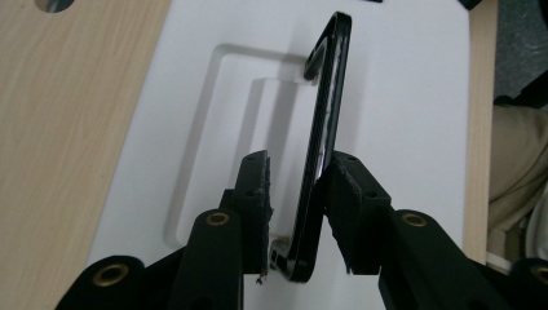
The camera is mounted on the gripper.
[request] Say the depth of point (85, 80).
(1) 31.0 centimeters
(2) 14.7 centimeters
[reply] 1
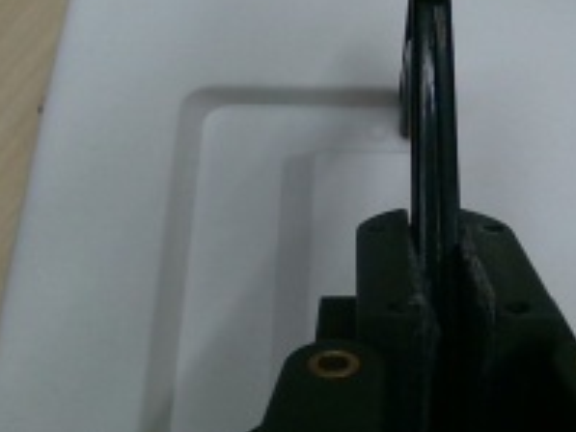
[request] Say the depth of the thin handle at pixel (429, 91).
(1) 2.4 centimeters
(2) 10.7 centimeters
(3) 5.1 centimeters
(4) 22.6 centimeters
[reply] 2
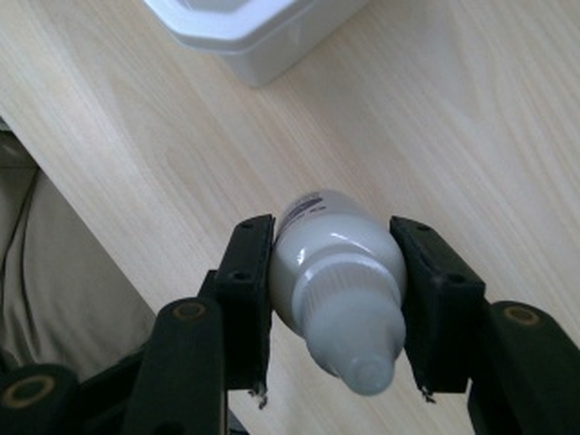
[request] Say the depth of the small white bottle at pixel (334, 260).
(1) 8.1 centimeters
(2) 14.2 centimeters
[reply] 1
